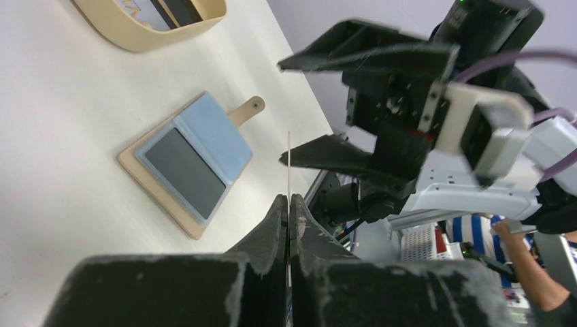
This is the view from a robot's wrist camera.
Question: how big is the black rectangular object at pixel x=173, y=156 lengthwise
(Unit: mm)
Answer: 84

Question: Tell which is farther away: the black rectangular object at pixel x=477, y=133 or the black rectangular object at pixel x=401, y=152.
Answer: black rectangular object at pixel x=401, y=152

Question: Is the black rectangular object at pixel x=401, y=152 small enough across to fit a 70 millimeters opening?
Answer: Yes

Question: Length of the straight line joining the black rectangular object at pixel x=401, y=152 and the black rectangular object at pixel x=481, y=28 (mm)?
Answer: 121

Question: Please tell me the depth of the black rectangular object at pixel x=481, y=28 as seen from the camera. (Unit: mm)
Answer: 244

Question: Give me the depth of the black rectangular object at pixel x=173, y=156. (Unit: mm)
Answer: 282

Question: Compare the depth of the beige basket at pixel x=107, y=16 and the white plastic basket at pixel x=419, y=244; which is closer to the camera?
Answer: beige basket

